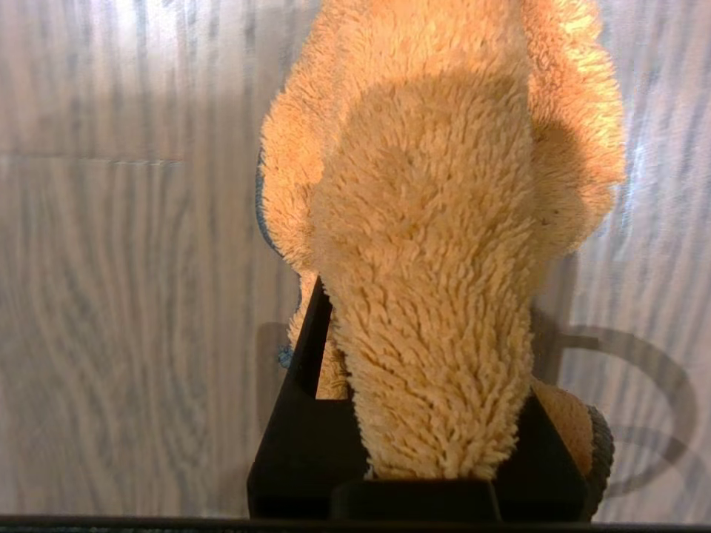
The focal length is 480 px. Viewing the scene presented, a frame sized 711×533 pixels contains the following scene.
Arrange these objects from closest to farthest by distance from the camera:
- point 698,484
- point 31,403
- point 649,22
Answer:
point 649,22 < point 698,484 < point 31,403

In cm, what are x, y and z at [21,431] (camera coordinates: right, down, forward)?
(-14.2, 7.0, 20.0)

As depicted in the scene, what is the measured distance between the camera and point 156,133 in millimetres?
156

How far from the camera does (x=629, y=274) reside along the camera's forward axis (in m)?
0.150

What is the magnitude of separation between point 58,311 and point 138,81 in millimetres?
93

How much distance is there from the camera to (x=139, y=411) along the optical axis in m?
0.189

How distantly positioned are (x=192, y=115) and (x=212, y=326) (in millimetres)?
73

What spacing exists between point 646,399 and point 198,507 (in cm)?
17.8

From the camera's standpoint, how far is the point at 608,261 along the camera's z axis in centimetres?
14.9

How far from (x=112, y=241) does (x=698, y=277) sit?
0.194 m

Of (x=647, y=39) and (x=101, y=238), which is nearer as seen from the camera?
(x=647, y=39)

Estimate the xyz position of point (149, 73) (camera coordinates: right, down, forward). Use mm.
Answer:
(-66, -62, 150)

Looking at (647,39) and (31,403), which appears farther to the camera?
(31,403)

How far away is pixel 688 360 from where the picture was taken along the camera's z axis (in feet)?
0.509

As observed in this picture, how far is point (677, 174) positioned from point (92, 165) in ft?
0.609

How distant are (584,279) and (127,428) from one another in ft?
0.595

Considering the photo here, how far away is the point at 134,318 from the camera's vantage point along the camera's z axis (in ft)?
0.579

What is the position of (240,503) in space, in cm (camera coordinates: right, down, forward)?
(-4.8, 9.8, 19.6)

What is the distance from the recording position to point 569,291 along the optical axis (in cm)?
15.4

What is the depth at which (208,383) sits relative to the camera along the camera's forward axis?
0.592ft

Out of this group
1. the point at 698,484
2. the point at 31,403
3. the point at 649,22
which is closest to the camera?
the point at 649,22

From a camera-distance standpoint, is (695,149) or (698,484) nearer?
(695,149)

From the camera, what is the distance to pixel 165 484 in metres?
0.198
